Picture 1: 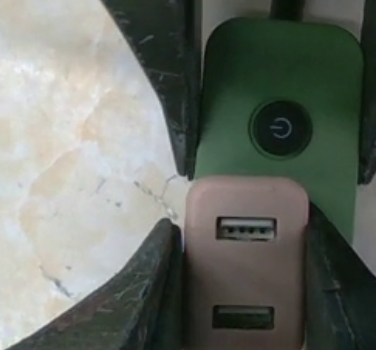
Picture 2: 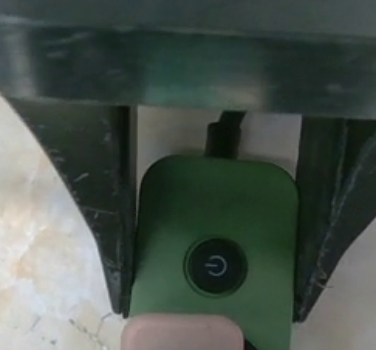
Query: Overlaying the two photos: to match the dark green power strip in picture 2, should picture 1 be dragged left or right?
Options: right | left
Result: left
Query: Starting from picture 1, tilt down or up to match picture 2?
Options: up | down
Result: up
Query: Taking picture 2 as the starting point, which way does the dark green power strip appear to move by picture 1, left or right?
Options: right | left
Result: right
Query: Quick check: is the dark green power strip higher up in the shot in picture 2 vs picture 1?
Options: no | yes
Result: no
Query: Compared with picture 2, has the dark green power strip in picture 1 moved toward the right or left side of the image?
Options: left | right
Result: right
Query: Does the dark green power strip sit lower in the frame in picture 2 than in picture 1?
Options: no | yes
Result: yes
